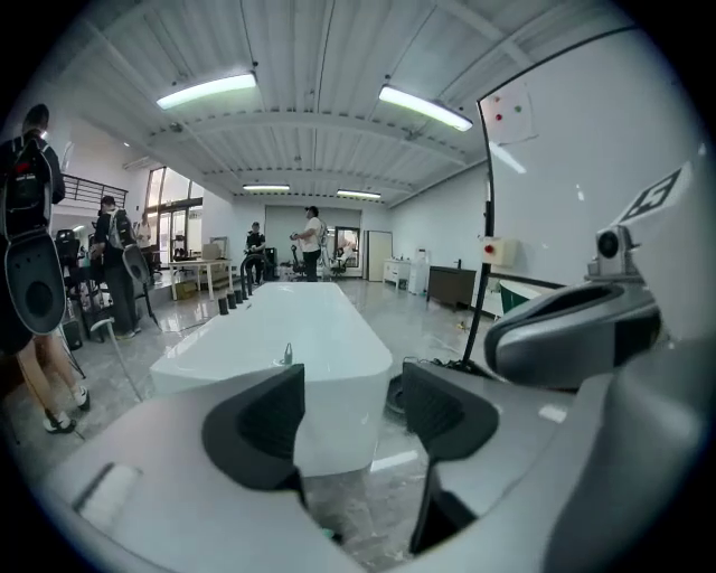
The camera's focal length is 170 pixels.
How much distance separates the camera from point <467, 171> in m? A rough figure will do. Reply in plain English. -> About 2.5 meters from the camera.
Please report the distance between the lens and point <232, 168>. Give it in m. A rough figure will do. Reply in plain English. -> The camera is 2.8 meters from point <232, 168>.
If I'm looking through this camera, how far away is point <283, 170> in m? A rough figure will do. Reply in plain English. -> Maybe 3.3 meters.
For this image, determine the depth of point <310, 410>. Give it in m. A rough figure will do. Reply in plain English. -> It's roughly 0.4 meters from the lens.
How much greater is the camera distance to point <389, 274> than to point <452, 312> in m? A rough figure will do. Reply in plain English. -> Point <389, 274> sits 2.3 meters further back.
